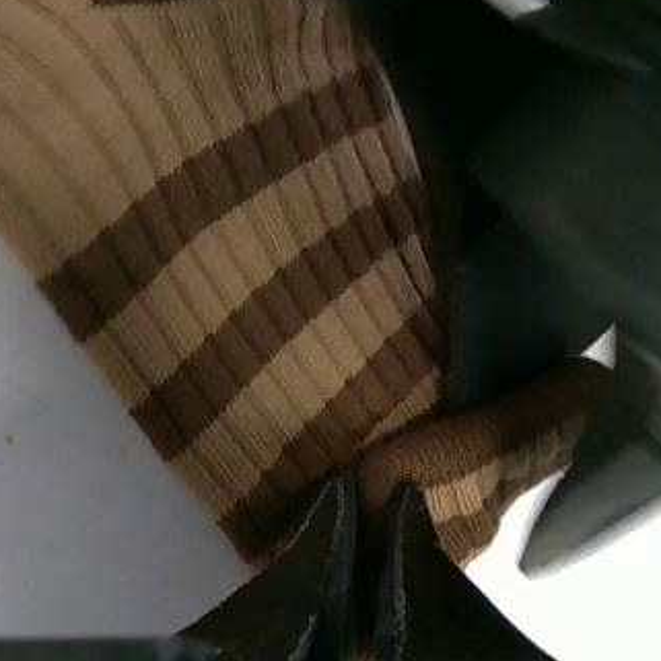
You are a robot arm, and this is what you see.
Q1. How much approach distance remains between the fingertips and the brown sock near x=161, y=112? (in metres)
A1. The brown sock near x=161, y=112: 0.040 m.

